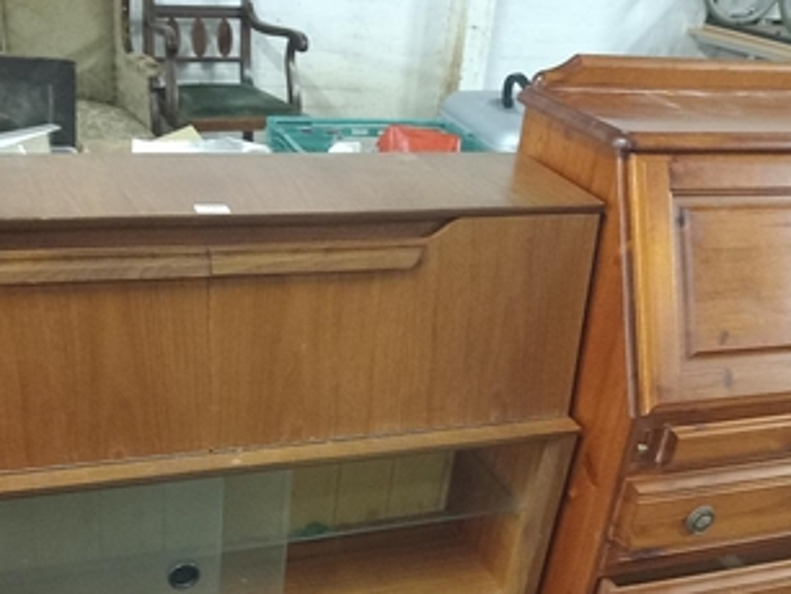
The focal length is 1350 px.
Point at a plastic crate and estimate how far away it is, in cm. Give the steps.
Position in the image: (347, 133)
Opposite edges: (267, 133), (474, 135)
Span in pixels = √((474 - 267)² + (135 - 133)²) = 207 px
Physical span ≈ 46.4 cm
Depth = focal length × physical span / span in pixels = 1350 × 46.4 / 207 = 302.6 cm
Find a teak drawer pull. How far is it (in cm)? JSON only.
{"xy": [179, 262], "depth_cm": 196.7}
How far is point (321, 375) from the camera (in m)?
2.11
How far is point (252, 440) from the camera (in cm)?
212.2
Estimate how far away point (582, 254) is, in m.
2.17
